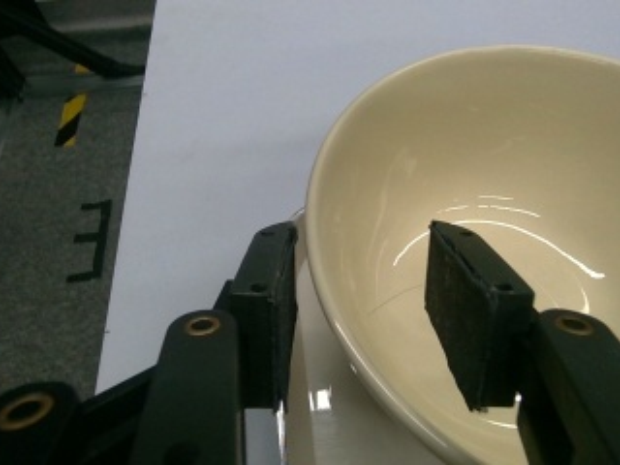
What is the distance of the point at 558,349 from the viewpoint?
60 mm

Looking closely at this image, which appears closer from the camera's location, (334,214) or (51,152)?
(334,214)

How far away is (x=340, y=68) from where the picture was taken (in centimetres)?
22.5

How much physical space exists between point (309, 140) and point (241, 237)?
2.34 inches

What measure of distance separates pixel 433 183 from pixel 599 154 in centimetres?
5.3

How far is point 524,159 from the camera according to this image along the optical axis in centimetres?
13.3

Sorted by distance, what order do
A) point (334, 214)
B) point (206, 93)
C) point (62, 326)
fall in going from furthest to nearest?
point (62, 326) > point (206, 93) > point (334, 214)

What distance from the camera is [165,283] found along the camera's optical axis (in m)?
0.162

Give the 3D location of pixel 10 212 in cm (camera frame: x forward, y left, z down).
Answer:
(96.7, 68.0, -4.6)

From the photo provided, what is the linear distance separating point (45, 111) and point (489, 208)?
4.219ft

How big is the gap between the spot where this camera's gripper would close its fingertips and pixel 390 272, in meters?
0.026

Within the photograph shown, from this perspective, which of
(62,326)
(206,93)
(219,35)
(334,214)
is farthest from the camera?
(62,326)

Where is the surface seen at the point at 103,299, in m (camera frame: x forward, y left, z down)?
(0.845, 0.410, 0.133)

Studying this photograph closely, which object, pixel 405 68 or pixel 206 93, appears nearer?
pixel 405 68

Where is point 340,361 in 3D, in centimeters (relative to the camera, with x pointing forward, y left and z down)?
(14.1, -1.0, 4.3)

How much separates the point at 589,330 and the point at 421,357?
0.067 m

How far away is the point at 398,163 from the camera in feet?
0.392

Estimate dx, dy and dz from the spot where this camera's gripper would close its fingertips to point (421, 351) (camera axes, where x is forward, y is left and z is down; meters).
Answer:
(0.014, -0.021, 0.029)

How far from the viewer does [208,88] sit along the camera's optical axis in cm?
22.1

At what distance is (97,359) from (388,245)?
0.806 metres

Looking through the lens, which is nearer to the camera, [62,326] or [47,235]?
[62,326]

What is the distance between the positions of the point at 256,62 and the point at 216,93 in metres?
0.031

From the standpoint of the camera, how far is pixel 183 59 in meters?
0.234

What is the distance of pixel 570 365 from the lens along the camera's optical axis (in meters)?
0.057

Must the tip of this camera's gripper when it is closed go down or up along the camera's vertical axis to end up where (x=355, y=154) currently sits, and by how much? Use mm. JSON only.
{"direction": "up", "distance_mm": 26}

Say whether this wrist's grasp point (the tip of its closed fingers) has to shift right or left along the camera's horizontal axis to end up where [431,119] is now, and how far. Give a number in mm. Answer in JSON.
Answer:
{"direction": "right", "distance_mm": 22}

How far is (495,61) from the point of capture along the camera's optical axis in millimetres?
124
